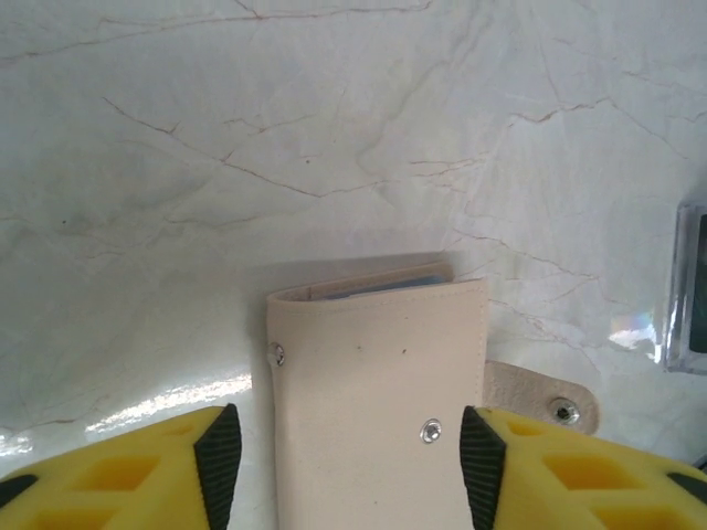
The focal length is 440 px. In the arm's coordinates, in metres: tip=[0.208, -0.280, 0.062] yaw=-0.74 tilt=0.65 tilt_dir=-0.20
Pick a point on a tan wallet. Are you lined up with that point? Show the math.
Tan wallet: at (376, 364)
Spot straight below the gripper: (283, 378)
Gap right in the picture ~ 0.028 m
Gap up in the picture ~ 0.000 m
Picture right, in the arm's axes = (cos(yaw), sin(yaw)) = (cos(-0.74), sin(-0.74)) = (0.738, -0.674)
Picture up, in the arm's axes = (-sin(yaw), cos(yaw)) = (0.674, 0.738)
Move = gap right * picture right + gap up * picture up = 0.028 * (0.738, -0.674) + 0.000 * (0.674, 0.738) = (0.021, -0.019) m
New position = tip + move = (0.208, -0.280) + (0.021, -0.019) = (0.229, -0.299) m
Distance to move = sqrt(0.021**2 + (-0.019)**2) = 0.028 m
Lined up (within 0.02 m)? 0.028 >= 0.02, so no
